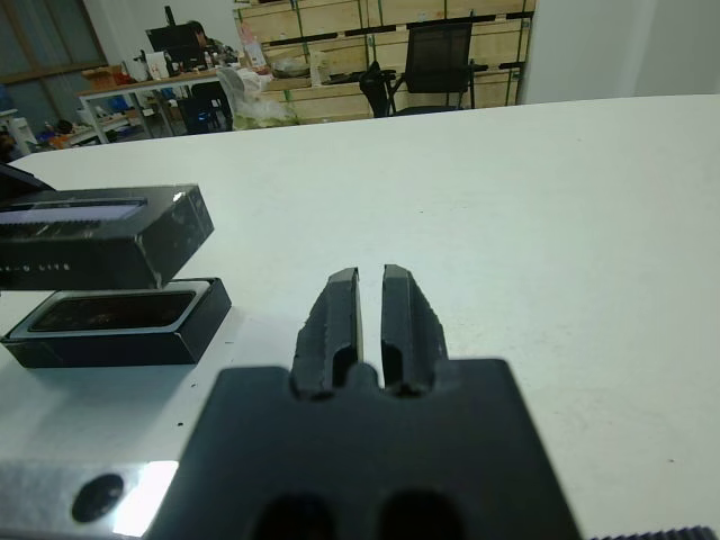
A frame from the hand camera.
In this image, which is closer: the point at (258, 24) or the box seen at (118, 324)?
box seen at (118, 324)
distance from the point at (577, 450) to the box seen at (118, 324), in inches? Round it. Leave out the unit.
8
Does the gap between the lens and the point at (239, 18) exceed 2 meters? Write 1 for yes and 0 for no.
1
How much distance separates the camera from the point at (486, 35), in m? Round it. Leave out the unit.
2.48
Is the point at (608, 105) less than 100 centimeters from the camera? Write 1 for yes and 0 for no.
1
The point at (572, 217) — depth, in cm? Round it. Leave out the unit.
26
